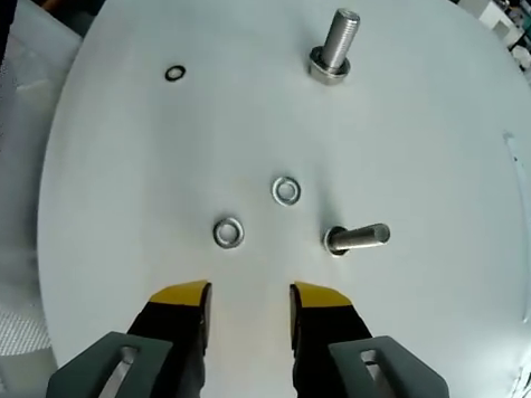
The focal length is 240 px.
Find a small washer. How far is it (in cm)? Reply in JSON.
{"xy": [284, 188], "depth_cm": 15.4}
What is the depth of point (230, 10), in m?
0.215
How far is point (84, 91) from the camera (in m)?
0.187
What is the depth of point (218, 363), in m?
0.120
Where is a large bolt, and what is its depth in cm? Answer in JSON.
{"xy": [329, 65], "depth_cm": 16.4}
